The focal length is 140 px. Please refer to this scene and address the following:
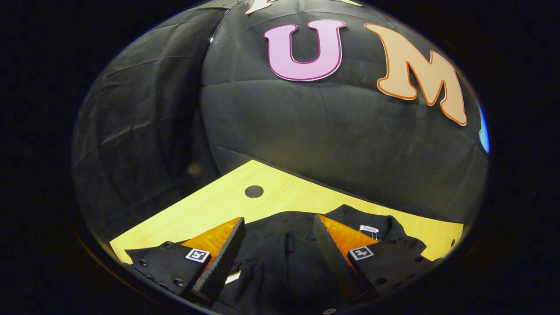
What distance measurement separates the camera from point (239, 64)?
18.07 inches

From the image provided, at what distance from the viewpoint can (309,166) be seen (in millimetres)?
508

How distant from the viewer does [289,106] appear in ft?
1.473

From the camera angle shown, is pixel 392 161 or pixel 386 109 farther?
pixel 392 161

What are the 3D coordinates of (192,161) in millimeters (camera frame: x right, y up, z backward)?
(-535, 75, -807)

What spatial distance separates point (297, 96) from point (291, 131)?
146mm

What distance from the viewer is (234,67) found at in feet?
1.566

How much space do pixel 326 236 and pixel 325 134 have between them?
389 mm

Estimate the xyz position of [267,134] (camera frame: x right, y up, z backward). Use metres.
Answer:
(-0.036, 0.167, -0.557)

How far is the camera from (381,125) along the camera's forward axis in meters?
0.302

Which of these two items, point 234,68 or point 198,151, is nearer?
point 234,68

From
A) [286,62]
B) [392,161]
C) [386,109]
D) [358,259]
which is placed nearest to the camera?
[358,259]

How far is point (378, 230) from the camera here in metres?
0.247

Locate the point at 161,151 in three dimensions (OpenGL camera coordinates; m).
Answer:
(-0.608, 0.120, -0.579)

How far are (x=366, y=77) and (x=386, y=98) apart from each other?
85mm

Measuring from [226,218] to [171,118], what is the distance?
67.0 centimetres

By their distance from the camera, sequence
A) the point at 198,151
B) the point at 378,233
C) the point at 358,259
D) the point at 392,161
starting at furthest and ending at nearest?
the point at 198,151, the point at 392,161, the point at 378,233, the point at 358,259

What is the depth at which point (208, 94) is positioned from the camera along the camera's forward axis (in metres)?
0.627

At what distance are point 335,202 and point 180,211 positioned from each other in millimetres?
420

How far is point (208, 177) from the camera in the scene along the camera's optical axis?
0.928 metres

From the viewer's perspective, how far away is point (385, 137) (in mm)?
310

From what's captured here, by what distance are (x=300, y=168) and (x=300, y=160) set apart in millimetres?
34

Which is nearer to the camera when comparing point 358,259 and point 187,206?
point 358,259
